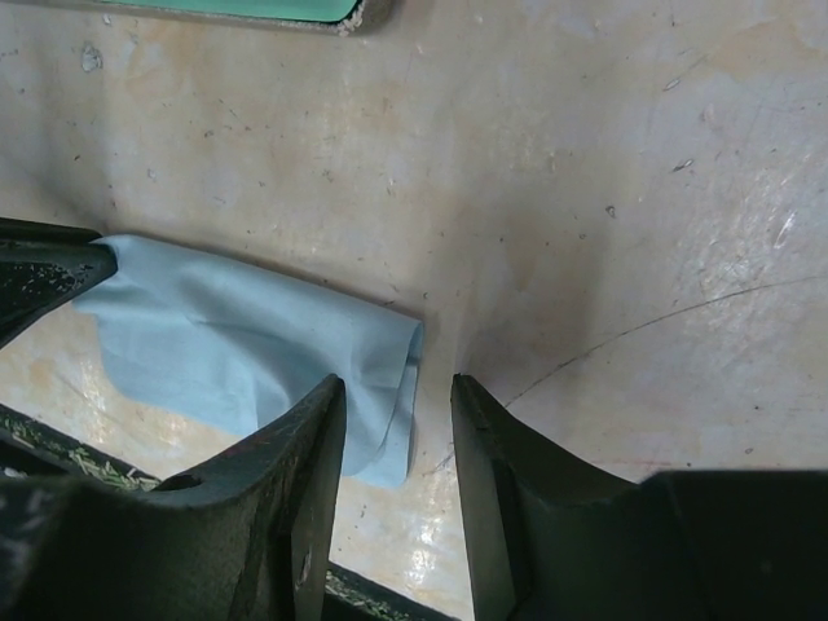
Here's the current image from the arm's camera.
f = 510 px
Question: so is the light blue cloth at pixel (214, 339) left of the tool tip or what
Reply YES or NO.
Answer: YES.

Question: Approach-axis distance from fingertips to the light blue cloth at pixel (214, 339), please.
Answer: About 0.9 inches.

